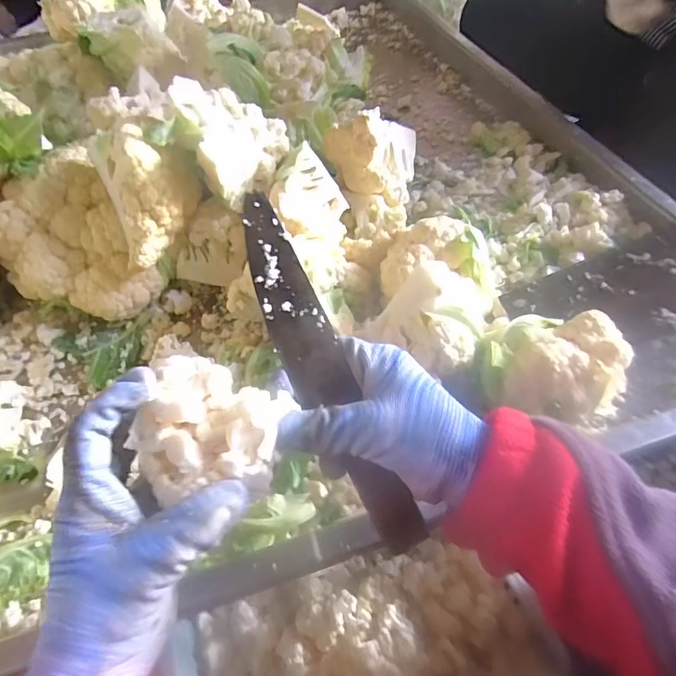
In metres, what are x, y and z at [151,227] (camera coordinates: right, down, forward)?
(-0.163, -0.097, 0.419)

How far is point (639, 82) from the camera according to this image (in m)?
0.836

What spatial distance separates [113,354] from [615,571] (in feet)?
1.469

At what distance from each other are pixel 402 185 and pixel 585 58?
2.220 feet

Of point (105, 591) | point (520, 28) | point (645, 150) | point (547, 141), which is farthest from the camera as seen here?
point (520, 28)

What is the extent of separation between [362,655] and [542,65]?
1092 mm

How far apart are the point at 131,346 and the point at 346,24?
2.720 ft

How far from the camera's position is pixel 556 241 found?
1.699 feet

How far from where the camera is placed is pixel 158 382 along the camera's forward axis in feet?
0.848

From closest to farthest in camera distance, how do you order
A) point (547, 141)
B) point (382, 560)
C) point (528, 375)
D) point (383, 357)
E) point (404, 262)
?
point (383, 357) → point (528, 375) → point (404, 262) → point (382, 560) → point (547, 141)

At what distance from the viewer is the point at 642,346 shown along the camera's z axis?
17.62 inches

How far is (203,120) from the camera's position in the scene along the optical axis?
405 mm

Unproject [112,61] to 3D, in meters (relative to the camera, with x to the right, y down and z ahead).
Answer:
(-0.260, -0.318, 0.551)

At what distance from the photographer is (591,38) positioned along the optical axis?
2.900 ft

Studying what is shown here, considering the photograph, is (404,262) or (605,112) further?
(605,112)

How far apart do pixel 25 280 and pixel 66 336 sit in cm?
7.5

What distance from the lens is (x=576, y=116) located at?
92.2cm

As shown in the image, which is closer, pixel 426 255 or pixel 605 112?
pixel 426 255

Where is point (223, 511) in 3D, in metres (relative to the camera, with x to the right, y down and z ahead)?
(-0.056, 0.084, 0.233)

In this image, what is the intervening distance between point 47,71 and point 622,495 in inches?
27.55

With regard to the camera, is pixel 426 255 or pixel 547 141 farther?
pixel 547 141

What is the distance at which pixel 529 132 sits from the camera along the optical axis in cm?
66.1

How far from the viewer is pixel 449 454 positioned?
0.246 metres
